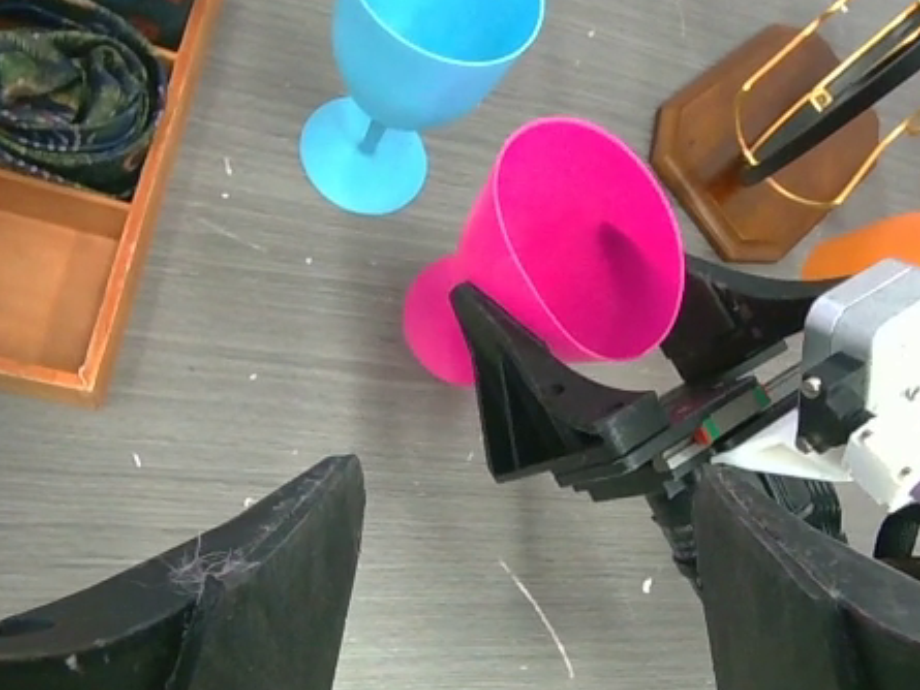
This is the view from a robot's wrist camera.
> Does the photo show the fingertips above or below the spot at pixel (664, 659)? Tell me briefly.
In the photo, the fingertips are above the spot at pixel (664, 659).
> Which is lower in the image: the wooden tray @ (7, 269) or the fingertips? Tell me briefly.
The fingertips are lower in the image.
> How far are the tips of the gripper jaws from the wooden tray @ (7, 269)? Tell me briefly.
Distance is 0.356 m.
